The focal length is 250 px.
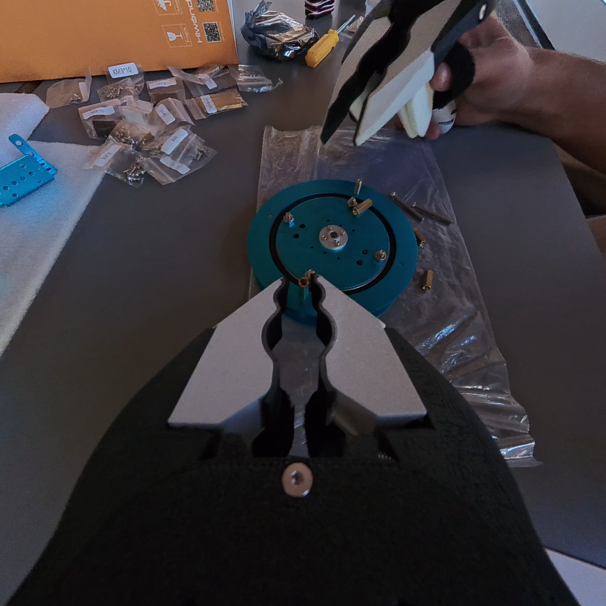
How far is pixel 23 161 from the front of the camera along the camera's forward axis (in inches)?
8.07

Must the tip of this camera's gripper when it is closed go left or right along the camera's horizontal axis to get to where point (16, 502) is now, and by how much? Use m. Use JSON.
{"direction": "left", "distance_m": 0.153}

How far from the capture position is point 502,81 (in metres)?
0.227

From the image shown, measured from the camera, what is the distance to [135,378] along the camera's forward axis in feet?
0.535

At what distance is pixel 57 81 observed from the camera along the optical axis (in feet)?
0.983

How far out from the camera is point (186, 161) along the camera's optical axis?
242 millimetres

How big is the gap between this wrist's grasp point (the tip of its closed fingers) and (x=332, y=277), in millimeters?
25

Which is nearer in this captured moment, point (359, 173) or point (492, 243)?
point (492, 243)

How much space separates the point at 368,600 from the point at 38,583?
0.052m

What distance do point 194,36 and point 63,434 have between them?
1.312 feet

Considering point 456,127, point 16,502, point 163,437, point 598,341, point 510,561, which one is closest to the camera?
point 510,561

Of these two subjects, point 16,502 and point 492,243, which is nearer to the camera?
point 16,502

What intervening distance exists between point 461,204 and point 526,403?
167mm

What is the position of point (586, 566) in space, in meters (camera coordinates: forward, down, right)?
(0.129, 0.134, 0.144)

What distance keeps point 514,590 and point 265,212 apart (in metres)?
0.198

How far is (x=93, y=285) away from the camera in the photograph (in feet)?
0.623

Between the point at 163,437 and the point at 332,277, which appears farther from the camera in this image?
the point at 332,277

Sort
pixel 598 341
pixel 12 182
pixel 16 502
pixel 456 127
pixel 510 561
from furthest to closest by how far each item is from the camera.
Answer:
pixel 456 127 > pixel 12 182 > pixel 598 341 > pixel 16 502 > pixel 510 561

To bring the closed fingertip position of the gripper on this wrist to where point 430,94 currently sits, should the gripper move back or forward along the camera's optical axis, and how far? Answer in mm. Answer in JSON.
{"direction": "forward", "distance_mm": 40}

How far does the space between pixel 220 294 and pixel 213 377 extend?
122mm

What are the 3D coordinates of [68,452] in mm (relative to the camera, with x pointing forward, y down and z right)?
(146, 86, -135)

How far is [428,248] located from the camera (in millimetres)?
210

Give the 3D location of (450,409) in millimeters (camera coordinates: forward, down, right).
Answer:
(67, 28, 39)

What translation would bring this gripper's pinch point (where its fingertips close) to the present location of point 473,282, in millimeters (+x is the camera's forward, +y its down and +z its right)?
(45, -2, 133)

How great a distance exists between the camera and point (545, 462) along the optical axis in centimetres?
14.8

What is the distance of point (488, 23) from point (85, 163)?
1.222ft

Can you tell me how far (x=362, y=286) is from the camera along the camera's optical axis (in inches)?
6.63
